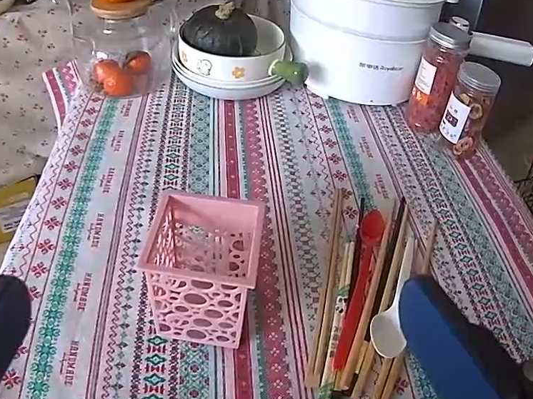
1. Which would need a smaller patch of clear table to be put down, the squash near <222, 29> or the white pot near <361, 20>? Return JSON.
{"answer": "the squash"}
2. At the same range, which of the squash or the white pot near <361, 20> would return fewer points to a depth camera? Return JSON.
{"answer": "the squash"}
